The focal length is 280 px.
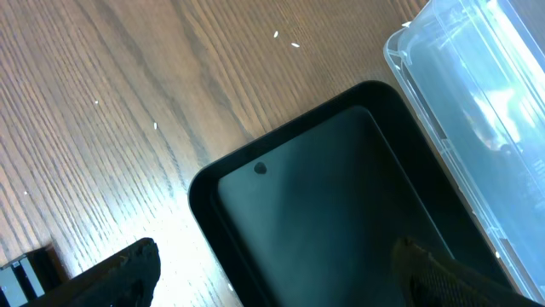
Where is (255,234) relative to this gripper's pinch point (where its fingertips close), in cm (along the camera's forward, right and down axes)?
(15.2, -1.6, 3.8)

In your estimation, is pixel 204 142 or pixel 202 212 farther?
pixel 204 142

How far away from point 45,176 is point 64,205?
30mm

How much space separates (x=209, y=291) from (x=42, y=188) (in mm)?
174

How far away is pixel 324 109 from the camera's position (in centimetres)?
23.3

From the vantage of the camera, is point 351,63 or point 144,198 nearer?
point 144,198

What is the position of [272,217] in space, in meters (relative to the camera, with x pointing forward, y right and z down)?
(0.249, -0.002, 0.057)

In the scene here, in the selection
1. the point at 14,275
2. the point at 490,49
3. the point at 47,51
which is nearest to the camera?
the point at 14,275

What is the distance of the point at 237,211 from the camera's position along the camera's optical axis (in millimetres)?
248

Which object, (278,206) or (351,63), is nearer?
(278,206)

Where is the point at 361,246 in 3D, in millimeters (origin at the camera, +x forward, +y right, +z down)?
(252, 79, 84)

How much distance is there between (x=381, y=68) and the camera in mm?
272

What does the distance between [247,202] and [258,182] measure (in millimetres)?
21

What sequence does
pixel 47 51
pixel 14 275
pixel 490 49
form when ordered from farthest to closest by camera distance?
pixel 490 49, pixel 47 51, pixel 14 275

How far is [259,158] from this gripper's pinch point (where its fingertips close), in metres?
0.161

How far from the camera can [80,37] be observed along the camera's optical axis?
257 millimetres

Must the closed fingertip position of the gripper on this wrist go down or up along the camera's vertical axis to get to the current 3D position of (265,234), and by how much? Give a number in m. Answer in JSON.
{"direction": "down", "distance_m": 0.038}

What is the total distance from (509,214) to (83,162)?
15.74 inches

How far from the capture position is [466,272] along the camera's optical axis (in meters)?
0.067

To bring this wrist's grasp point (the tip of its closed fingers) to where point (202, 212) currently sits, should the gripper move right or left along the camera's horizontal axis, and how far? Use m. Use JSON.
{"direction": "left", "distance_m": 0.058}

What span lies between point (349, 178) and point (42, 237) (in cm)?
27.7

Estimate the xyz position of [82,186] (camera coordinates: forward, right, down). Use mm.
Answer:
(244, -172, 28)

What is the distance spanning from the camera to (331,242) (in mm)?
251

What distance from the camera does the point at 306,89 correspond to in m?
0.265

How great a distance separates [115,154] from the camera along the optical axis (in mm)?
249

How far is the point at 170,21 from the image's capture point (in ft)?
0.865

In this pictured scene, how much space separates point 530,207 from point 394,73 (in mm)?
182
